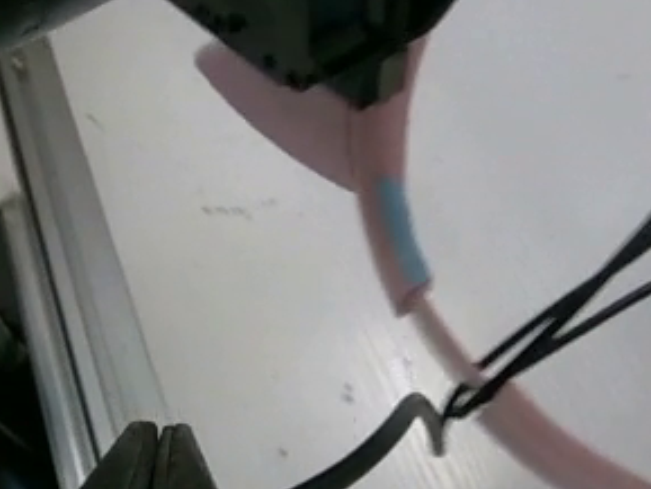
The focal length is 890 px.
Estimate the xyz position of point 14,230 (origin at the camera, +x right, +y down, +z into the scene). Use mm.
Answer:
(-177, -8, 488)

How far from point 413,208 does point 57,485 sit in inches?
8.63

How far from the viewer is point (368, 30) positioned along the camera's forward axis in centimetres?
14.1

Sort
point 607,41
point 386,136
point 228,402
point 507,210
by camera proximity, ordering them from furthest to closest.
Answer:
point 607,41, point 507,210, point 228,402, point 386,136

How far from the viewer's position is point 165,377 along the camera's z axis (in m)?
0.425

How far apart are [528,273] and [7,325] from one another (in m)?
0.257

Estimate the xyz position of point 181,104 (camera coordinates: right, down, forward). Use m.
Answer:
(-0.085, -0.081, 0.518)

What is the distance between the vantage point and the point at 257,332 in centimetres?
42.8

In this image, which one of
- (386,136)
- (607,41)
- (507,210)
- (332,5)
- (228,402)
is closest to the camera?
(332,5)

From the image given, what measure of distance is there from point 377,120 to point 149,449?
0.083 metres

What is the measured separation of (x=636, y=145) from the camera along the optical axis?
17.52 inches

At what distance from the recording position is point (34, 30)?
115 millimetres

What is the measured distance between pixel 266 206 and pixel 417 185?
77 mm

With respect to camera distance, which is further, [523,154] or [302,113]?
[523,154]

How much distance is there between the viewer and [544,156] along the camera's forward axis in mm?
451

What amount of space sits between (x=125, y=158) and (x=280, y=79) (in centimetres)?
37.6

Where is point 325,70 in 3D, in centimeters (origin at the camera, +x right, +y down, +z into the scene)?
(0.0, -2.6, 13.8)

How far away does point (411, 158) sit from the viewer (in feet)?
1.526

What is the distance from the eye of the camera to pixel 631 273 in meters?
0.410

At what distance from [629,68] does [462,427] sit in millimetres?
204

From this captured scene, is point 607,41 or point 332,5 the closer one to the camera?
point 332,5

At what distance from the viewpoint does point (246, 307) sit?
0.437 meters
